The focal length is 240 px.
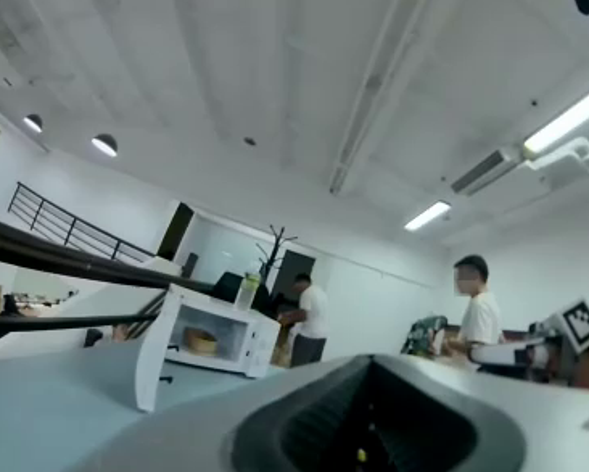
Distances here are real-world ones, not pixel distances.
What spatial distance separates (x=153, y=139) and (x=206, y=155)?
1445mm

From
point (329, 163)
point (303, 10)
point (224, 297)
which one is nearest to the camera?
point (224, 297)

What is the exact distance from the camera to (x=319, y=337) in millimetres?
2632

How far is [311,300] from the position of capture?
2675 mm

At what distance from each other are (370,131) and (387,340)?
3.961 metres

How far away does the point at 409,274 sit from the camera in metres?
4.713

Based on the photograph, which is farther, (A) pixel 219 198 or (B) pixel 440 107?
(A) pixel 219 198

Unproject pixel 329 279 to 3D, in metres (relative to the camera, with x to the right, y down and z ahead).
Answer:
(0.672, 0.870, 4.763)

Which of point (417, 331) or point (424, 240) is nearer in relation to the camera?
point (417, 331)

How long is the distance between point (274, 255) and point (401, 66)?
2.245 m

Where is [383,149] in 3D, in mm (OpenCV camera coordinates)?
(1310, -1337, 3372)

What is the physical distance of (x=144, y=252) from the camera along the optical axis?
4888 mm

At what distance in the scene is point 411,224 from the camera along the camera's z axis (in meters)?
3.849

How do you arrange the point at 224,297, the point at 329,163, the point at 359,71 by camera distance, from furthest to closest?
the point at 329,163 > the point at 359,71 > the point at 224,297

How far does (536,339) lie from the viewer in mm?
206

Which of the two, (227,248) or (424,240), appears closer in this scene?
(424,240)

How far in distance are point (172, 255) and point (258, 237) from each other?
2191 millimetres

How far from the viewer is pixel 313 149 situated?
4274 millimetres

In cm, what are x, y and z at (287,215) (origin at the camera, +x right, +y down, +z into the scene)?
(-15.3, -43.0, 503.2)

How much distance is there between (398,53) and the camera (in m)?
1.773

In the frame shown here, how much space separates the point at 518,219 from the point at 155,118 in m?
7.476

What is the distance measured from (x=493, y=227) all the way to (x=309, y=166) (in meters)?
3.781

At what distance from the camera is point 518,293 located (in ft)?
8.345
